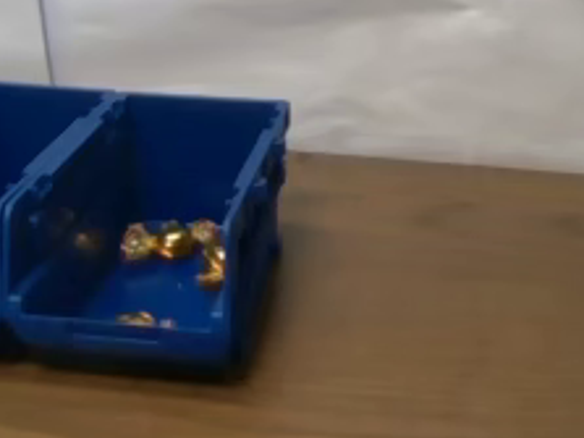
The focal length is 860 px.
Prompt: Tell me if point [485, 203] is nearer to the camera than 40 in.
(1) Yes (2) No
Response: 1

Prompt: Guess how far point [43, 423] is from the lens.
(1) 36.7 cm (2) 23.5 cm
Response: 1

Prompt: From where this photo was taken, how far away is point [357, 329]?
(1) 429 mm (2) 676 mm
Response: 1

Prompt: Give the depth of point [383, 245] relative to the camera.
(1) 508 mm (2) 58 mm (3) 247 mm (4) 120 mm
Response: 1

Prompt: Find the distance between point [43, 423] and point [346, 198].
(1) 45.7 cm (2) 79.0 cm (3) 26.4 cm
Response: 3

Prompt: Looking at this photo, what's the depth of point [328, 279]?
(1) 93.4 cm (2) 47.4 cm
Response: 2

